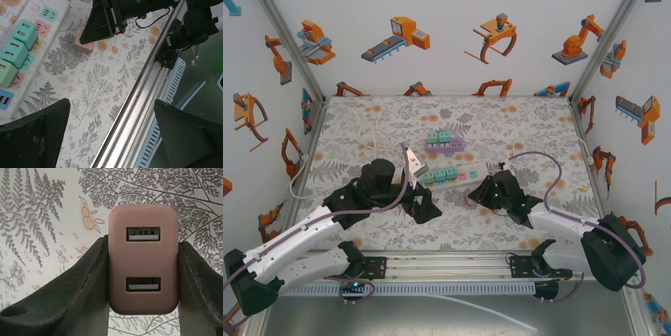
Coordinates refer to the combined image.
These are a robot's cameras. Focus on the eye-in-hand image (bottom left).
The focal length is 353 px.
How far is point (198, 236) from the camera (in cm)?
18.5
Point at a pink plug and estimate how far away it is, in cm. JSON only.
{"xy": [142, 277], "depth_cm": 12.7}
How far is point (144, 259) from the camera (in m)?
0.127
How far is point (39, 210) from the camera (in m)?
0.283
